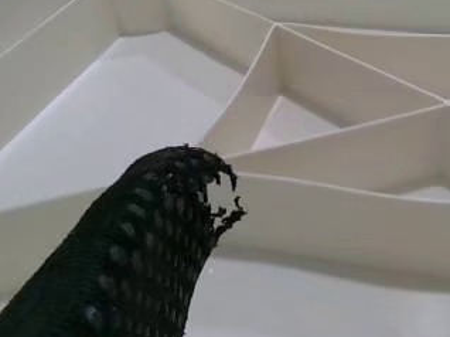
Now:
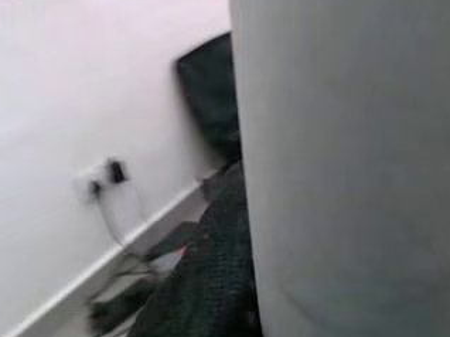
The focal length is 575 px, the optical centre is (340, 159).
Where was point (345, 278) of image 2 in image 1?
out of view
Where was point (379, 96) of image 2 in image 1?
out of view
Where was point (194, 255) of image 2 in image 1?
on the gripper
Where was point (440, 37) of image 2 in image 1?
out of view
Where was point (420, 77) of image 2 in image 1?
out of view
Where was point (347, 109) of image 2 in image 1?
out of view
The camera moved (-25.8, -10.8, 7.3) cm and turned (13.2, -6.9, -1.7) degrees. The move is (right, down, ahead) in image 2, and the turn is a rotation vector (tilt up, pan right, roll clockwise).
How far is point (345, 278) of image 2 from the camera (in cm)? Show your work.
Same point in image 1: out of view, so can't triangulate
Depth by eye ≈ 5.4 cm
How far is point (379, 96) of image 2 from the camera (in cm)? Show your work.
Same point in image 1: out of view, so can't triangulate
Depth by eye ≈ 5.0 cm
